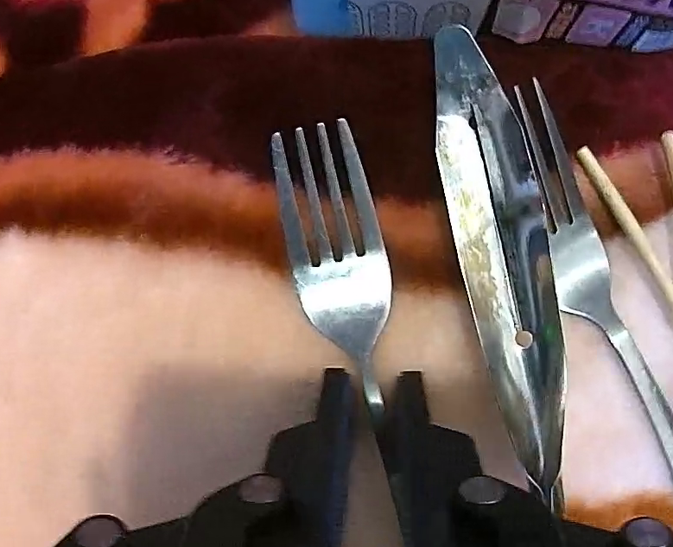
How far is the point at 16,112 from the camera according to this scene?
14.2 cm

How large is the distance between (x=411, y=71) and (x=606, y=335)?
0.10m

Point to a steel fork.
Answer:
(346,295)

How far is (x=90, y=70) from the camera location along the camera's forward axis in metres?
0.14

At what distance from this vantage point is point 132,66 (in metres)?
0.14

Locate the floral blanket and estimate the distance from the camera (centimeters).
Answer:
(45, 348), 12.5 centimeters

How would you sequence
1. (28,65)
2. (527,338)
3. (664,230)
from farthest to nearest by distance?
(28,65) → (664,230) → (527,338)

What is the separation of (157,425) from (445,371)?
72 millimetres

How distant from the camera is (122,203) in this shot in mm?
136

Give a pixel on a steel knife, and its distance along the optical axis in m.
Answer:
[498, 227], 0.122 m

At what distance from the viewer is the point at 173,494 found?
0.12m

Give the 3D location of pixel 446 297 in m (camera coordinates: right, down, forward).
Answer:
(0.027, 0.006, 0.132)

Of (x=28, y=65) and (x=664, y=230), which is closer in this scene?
(x=664, y=230)

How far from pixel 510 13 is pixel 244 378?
12.8 cm

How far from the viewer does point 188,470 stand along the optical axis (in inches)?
4.70

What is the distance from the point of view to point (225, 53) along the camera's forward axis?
147 mm

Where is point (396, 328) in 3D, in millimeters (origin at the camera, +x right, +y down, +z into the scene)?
(15, 14, 130)

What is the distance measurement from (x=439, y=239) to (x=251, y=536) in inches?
3.53

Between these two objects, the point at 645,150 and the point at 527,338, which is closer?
the point at 527,338

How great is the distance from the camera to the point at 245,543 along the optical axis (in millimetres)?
67
